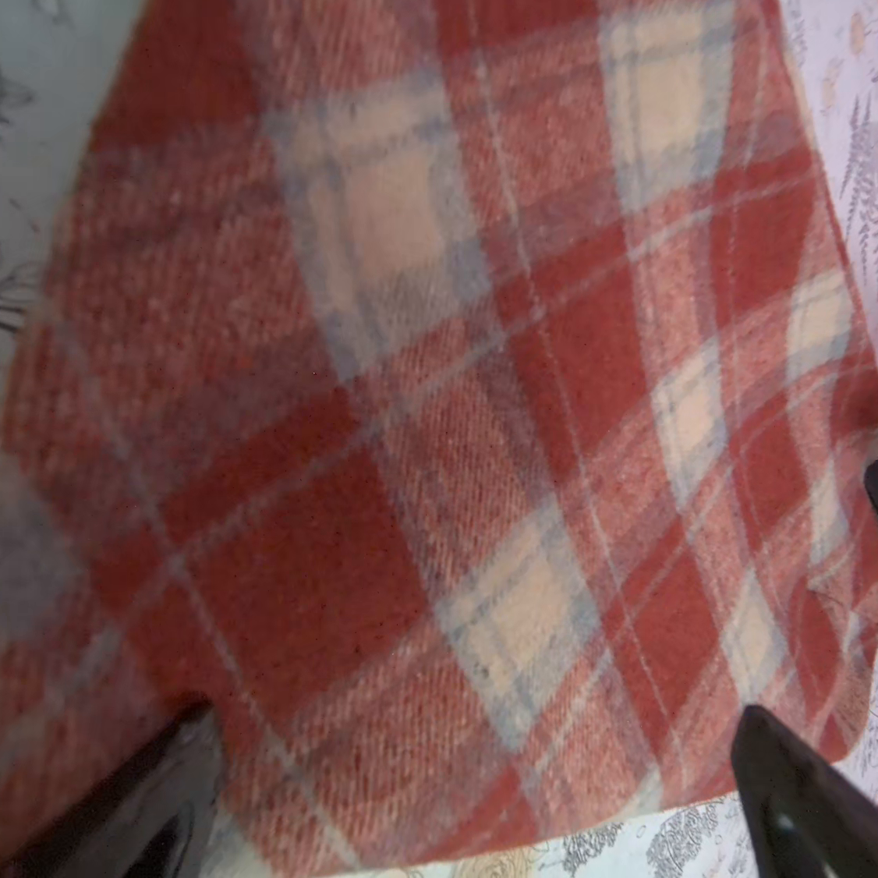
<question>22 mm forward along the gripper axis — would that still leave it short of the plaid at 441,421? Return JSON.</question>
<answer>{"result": true}</answer>
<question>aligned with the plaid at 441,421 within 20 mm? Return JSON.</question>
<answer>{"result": false}</answer>
